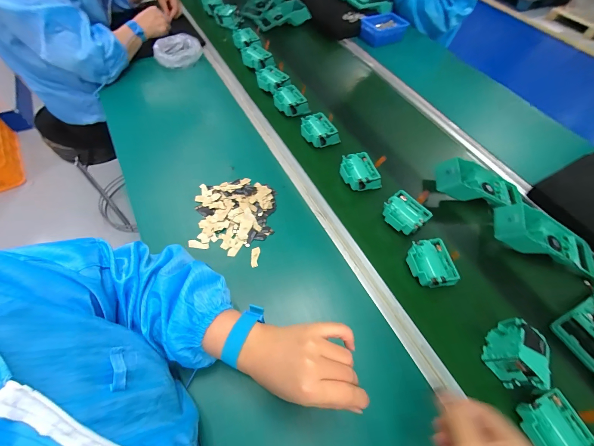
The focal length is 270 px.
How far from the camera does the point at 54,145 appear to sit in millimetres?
888

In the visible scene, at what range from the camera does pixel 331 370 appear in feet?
0.884

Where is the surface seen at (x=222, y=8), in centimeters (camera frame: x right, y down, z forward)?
(-25.0, -72.0, 89.5)

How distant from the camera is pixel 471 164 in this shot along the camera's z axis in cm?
58.5

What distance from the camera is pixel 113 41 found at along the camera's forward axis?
648 mm

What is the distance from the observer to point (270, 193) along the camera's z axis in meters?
0.525

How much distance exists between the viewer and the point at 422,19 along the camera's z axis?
1.018 meters

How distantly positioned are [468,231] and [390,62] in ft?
2.978

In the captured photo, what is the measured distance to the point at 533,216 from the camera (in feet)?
1.710

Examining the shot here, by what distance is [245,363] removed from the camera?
29.6 centimetres

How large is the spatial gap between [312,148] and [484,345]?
48.6 cm

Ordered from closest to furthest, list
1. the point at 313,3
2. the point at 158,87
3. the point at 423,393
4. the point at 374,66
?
1. the point at 423,393
2. the point at 158,87
3. the point at 374,66
4. the point at 313,3

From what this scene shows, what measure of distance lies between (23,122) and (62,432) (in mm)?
2123

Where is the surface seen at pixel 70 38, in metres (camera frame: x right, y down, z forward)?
(-0.497, -0.405, 0.584)

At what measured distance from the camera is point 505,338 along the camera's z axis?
1.286 feet

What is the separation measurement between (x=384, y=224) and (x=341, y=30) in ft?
2.577

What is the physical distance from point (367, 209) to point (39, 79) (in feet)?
2.970

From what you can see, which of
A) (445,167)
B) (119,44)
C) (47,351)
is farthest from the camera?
(119,44)

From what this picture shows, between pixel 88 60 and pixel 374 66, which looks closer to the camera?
pixel 88 60

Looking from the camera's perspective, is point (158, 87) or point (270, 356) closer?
point (270, 356)

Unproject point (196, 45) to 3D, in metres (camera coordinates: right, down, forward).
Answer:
(-0.283, -0.498, 0.746)

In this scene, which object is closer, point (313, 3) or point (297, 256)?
point (297, 256)

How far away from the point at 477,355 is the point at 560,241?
29.5 cm
